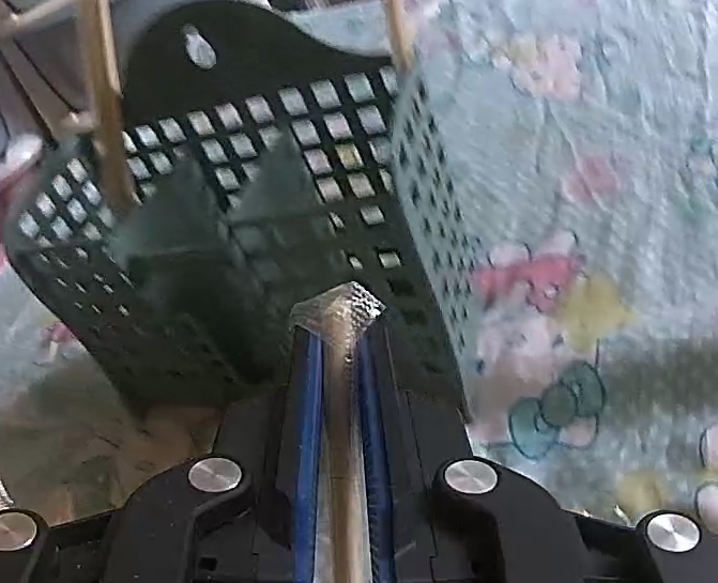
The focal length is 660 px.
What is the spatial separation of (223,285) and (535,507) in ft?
0.57

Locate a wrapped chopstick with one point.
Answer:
(351,510)

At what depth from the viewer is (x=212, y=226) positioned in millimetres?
284

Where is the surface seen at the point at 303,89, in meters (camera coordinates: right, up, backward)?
(-0.022, 0.079, -0.248)

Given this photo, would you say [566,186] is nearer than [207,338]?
No

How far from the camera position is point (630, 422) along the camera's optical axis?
226 millimetres

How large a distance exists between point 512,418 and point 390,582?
0.18 meters

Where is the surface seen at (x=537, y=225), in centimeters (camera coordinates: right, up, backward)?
(8.8, 3.1, -31.6)

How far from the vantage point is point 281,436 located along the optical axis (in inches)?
3.65

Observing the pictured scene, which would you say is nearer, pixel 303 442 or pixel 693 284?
pixel 303 442

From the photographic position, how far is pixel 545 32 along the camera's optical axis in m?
0.46

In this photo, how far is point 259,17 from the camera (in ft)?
0.76

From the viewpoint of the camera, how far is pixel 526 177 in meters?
0.34

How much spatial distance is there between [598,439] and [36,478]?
0.26 m

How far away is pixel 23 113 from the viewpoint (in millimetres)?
799

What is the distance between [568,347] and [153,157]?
199 millimetres

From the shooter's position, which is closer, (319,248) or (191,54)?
(319,248)

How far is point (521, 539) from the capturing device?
7.3 cm
